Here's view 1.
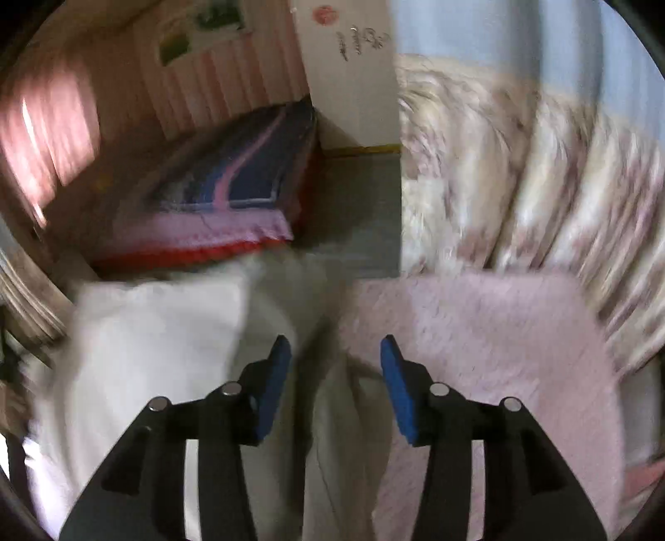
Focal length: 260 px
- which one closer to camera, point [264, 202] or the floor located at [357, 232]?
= point [264, 202]
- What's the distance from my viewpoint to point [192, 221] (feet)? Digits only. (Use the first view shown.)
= 3.9
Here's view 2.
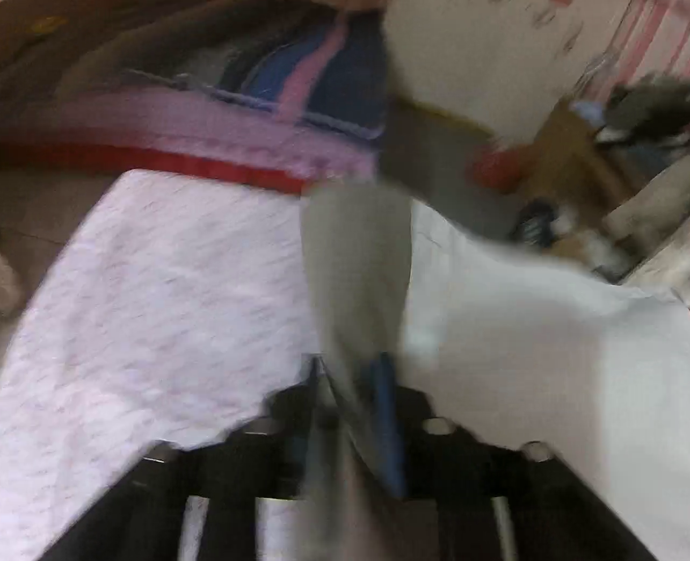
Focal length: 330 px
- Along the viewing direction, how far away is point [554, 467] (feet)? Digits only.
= 0.2
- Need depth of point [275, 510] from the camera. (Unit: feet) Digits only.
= 0.5
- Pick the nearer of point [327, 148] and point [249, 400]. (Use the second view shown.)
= point [249, 400]
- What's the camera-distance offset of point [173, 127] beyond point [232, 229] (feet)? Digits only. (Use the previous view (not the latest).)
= 4.3
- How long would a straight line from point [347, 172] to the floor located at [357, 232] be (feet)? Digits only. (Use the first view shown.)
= 2.7
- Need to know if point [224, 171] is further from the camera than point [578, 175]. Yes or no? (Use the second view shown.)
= No
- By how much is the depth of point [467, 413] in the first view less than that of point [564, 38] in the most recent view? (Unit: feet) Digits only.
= 4.6
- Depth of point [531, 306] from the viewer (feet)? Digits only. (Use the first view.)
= 0.8
